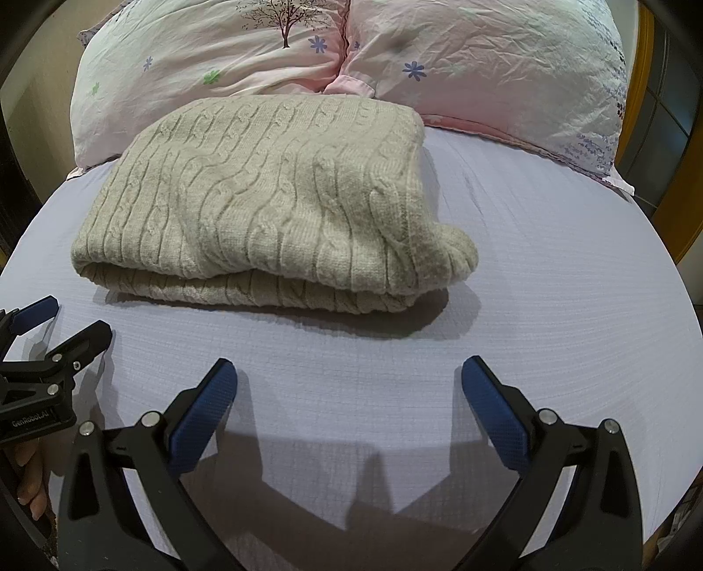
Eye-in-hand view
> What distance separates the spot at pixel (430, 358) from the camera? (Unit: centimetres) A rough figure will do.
13 centimetres
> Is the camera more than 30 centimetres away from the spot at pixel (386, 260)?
No
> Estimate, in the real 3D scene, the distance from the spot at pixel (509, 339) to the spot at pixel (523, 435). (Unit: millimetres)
83 millimetres
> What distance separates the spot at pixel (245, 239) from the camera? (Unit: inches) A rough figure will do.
4 inches
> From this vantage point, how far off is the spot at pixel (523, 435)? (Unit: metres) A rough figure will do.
0.06 metres
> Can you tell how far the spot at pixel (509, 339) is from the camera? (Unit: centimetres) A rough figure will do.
13 centimetres
